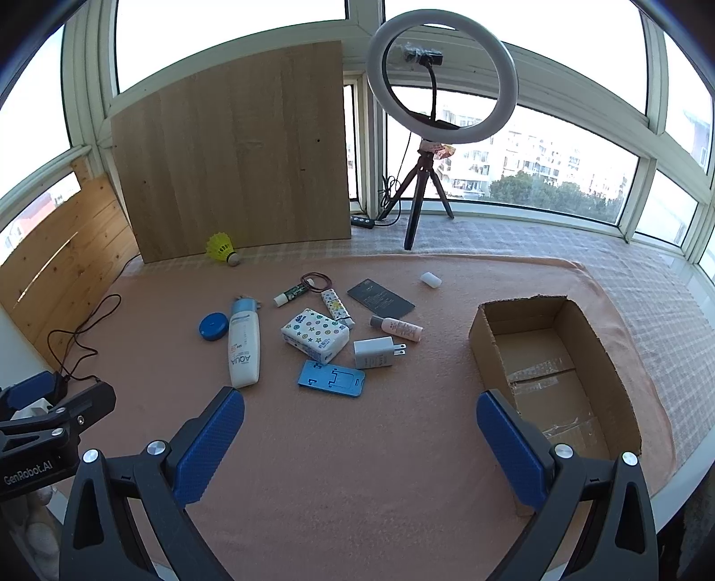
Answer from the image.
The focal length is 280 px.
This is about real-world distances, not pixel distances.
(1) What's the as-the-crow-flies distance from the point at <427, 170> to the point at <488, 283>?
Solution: Straight-line distance, the point at <427, 170> to the point at <488, 283>: 9.6 in.
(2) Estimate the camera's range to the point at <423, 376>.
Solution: The z-distance from the camera to the point at <423, 376> is 12.9 in.
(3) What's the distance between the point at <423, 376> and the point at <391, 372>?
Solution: The distance of the point at <423, 376> from the point at <391, 372> is about 1.6 in.
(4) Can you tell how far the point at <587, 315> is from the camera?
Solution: Along the camera's viewing axis, the point at <587, 315> is 14.8 in out.
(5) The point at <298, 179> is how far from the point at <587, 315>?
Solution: The distance of the point at <587, 315> from the point at <298, 179> is about 23.7 in.
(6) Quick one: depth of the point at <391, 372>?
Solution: Judging by eye, the point at <391, 372> is 13.2 in from the camera.
